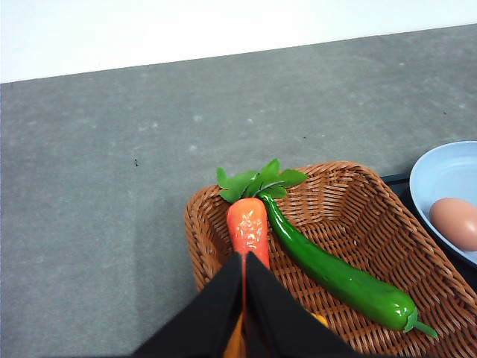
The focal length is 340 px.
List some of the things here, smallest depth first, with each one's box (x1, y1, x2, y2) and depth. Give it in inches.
- orange carrot: [224, 198, 270, 358], 11.8 in
- brown egg: [430, 198, 477, 251], 13.3 in
- brown wicker basket: [185, 162, 477, 358], 14.5 in
- light blue plate: [409, 141, 477, 267], 17.2 in

